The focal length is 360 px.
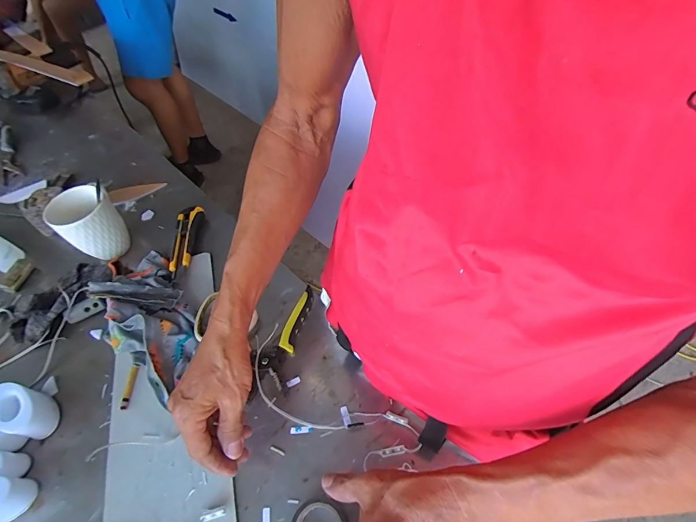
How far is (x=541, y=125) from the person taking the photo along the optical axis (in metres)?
0.16

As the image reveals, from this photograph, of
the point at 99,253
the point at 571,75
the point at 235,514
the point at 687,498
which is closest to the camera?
the point at 571,75

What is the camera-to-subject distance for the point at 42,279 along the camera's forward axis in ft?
1.92

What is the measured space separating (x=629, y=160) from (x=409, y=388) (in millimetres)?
235

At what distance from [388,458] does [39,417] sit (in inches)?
16.05

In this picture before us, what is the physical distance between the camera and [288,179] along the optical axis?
0.39 metres

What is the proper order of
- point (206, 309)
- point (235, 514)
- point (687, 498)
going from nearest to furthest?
point (687, 498) < point (235, 514) < point (206, 309)

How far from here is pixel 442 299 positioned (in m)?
0.26

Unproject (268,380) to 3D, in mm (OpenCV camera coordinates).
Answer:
(-100, 151, 461)

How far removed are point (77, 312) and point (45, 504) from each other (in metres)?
0.23

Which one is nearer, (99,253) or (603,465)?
(603,465)

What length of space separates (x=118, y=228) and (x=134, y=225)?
6.9 centimetres

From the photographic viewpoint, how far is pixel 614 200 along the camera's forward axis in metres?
0.16

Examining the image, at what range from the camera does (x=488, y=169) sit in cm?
19.8

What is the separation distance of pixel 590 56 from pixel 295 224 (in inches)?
12.30

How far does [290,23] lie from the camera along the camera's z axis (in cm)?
28.0

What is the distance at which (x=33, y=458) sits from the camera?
0.43m

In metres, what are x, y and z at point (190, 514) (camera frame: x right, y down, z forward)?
(-0.167, 0.268, 0.386)

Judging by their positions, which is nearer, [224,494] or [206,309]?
[224,494]

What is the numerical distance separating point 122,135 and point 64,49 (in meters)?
0.47

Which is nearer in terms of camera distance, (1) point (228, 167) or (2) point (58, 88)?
(2) point (58, 88)

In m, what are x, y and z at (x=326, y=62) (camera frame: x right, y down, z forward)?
(-0.018, -0.166, 0.305)

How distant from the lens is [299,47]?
0.956 ft
